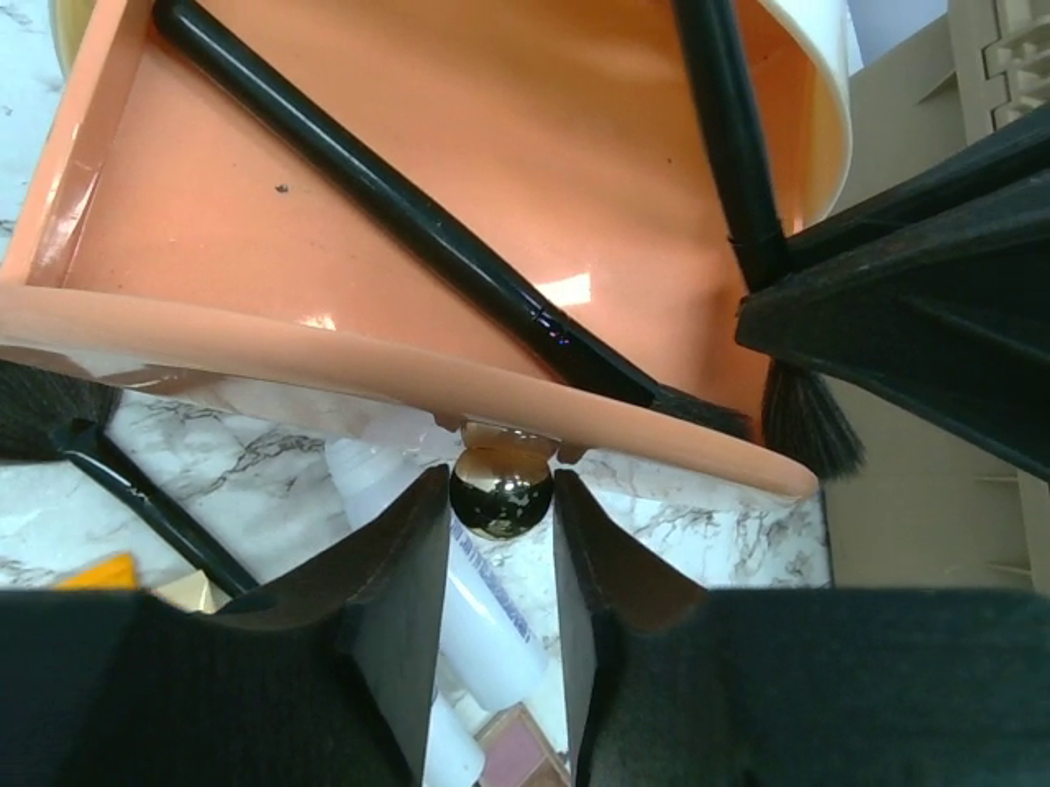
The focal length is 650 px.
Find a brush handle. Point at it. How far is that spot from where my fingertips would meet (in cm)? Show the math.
Where the fingertips would meet: pixel (501, 483), depth ≈ 14.9 cm
Brush handle: pixel (716, 64), depth ≈ 11.7 cm
Ahead = object depth − fingertip depth = 11.7 − 14.9 = -3.2 cm
Right of the fingertips ≈ 4.1 cm
Down from the fingertips ≈ -8.1 cm
Total distance = √(ahead² + right² + down²) = √((-3.2)² + 4.1² + (-8.1)²) = 9.6 cm
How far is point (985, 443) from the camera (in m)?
0.13
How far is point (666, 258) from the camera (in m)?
0.21
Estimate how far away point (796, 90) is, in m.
0.21
